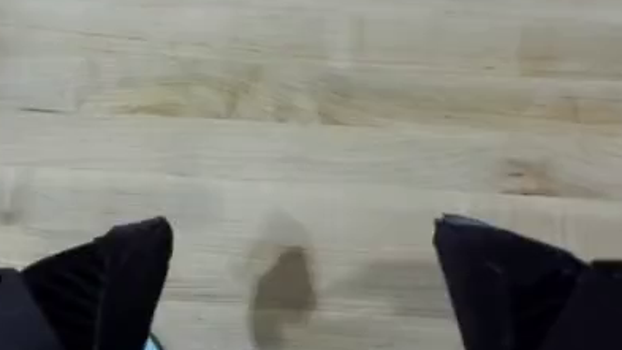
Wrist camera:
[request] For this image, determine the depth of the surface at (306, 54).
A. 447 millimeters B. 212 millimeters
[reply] A
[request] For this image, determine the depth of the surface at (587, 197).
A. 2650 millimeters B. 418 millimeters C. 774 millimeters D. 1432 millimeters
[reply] B
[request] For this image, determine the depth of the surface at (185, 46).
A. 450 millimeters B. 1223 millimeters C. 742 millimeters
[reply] A
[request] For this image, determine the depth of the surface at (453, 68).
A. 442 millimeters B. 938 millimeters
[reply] A
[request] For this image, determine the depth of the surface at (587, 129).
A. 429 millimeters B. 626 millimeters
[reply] A
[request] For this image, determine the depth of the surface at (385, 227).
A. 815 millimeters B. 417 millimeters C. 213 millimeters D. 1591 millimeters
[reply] B
